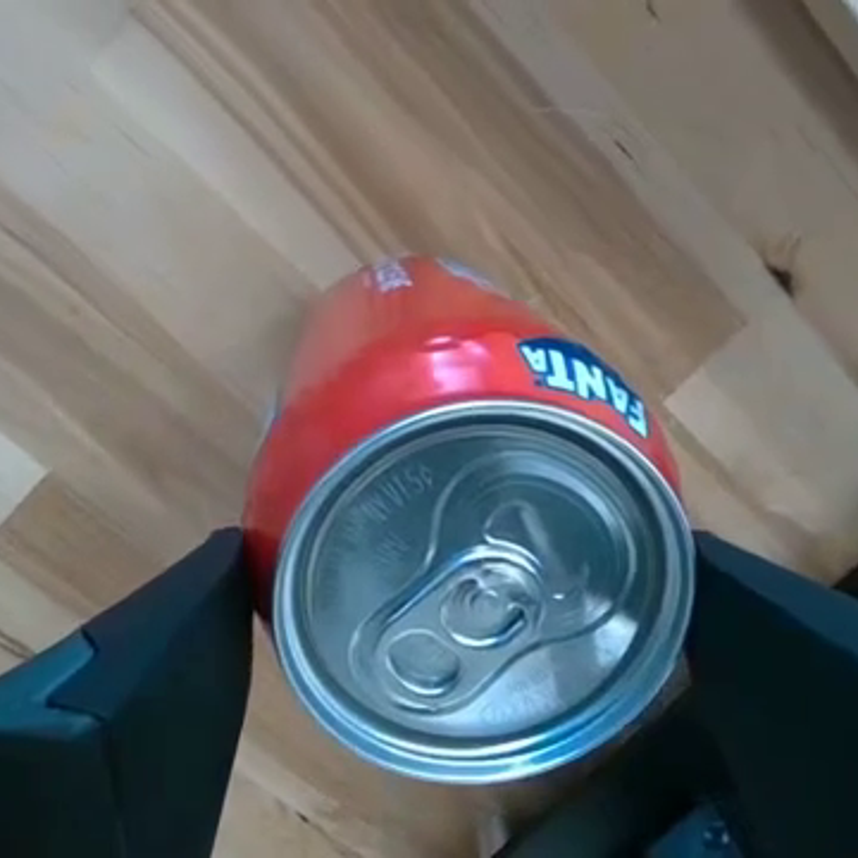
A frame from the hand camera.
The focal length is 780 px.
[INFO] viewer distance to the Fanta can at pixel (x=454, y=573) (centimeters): 9.6
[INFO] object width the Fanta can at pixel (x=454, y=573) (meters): 0.057
